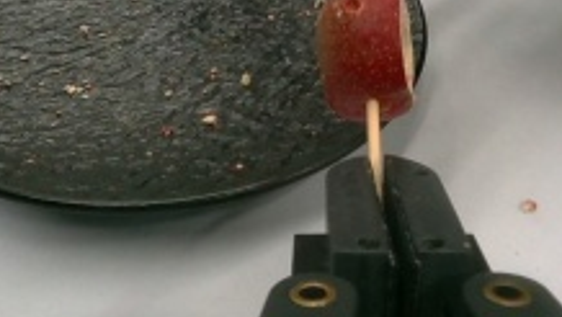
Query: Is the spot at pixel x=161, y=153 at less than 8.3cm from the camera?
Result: no
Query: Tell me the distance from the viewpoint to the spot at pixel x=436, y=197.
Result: roughly 8.9cm
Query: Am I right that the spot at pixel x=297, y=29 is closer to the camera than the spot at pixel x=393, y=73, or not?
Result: no
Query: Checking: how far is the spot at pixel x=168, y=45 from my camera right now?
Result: roughly 23.2cm
